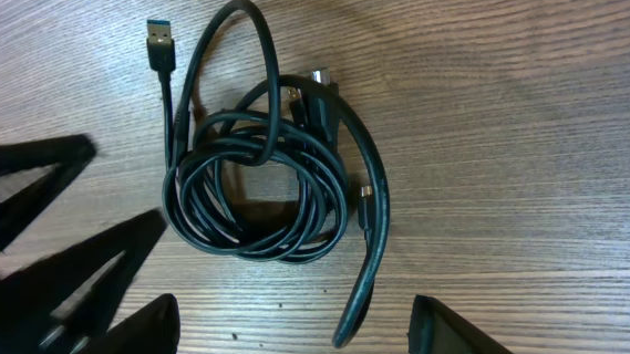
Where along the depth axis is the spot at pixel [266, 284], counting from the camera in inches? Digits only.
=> 11.0
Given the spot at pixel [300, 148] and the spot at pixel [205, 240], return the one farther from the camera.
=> spot at pixel [205, 240]
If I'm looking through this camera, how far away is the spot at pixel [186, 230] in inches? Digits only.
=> 9.6
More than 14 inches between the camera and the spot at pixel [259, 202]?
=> no
